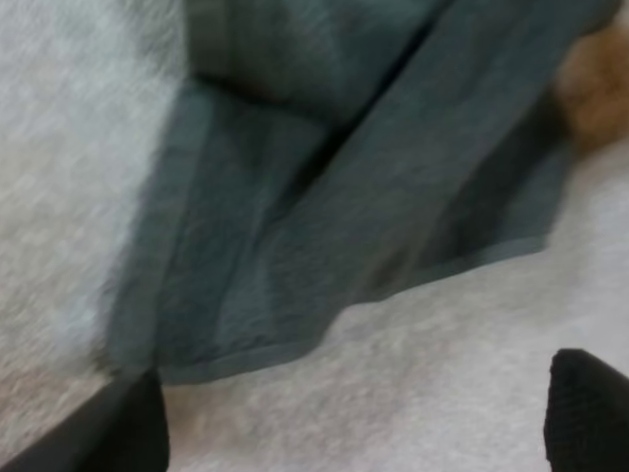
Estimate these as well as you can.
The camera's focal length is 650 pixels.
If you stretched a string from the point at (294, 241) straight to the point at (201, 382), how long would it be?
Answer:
approx. 74mm
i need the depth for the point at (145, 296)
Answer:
approx. 276mm
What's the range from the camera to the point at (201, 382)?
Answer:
approx. 278mm
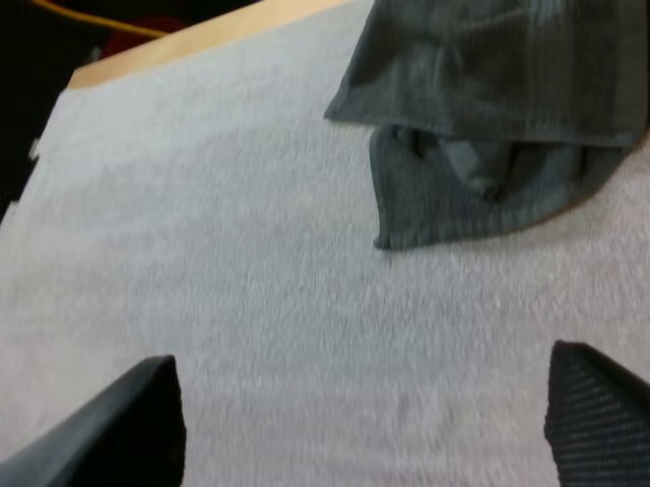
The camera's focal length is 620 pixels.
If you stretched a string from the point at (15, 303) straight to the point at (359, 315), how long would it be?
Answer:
approx. 443mm
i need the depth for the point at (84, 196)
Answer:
approx. 724mm
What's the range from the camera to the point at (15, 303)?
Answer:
approx. 690mm
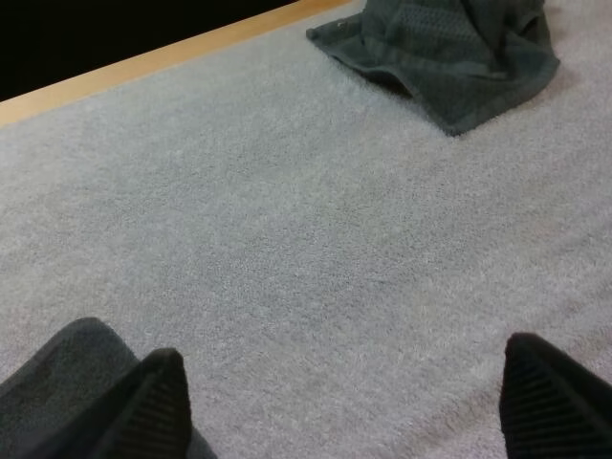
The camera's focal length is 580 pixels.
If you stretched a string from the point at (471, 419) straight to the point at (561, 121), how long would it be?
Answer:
approx. 306mm
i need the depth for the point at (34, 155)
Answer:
approx. 556mm
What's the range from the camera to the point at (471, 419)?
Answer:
approx. 336mm
